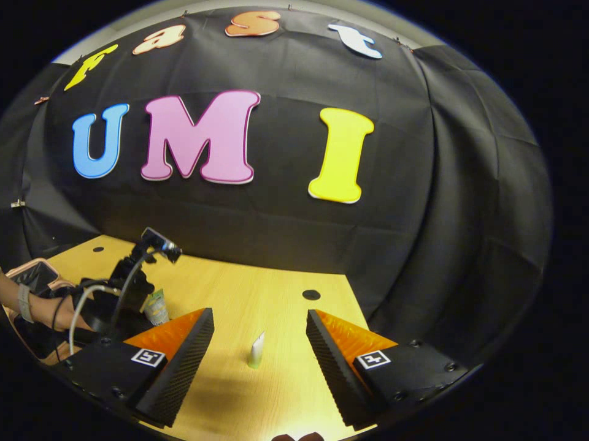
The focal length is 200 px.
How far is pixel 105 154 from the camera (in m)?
0.393

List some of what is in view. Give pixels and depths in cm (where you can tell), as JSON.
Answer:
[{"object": "held tube", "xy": [156, 307]}, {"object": "table", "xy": [258, 300], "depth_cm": 47.8}, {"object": "standing tube", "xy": [256, 351], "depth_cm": 24.9}]

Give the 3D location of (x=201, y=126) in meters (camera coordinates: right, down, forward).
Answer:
(-0.245, -0.305, 0.443)

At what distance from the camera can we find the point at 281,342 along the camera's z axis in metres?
0.344

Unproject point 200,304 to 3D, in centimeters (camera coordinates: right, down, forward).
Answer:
(-23.0, 24.3, 41.0)

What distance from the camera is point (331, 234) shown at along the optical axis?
0.614 metres

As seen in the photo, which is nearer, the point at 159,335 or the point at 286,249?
the point at 159,335

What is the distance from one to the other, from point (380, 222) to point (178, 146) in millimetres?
688

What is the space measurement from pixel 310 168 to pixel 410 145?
0.399 m

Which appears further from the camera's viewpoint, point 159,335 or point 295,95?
point 295,95

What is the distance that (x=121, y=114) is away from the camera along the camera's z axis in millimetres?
360

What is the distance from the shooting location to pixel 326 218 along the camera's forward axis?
1.942 feet

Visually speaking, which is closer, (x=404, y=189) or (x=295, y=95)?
(x=295, y=95)

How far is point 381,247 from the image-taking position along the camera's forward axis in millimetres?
659

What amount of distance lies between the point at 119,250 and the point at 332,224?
0.808 metres

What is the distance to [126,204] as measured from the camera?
49.4cm

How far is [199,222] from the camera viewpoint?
55.7cm

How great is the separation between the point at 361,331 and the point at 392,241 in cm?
64.0
